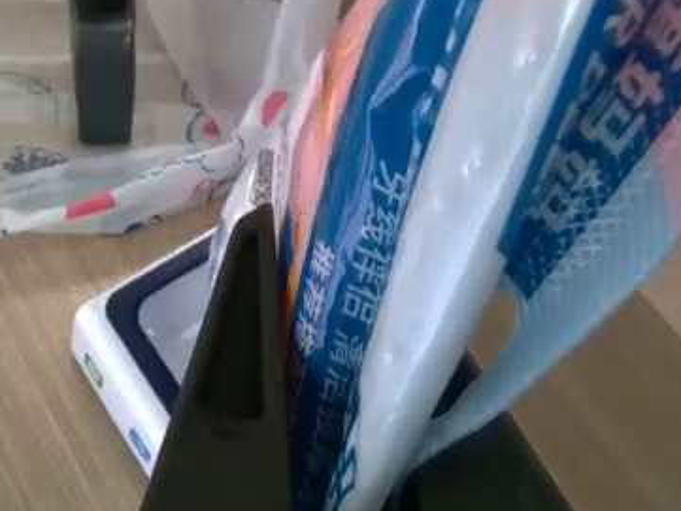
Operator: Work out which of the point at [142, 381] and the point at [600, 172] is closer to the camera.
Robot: point at [600, 172]
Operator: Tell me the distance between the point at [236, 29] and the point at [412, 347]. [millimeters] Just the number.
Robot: 414
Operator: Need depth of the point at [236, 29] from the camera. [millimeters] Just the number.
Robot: 435
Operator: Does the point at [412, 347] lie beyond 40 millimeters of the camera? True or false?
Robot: true
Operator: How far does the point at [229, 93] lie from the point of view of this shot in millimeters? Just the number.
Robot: 422
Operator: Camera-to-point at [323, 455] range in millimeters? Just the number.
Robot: 79
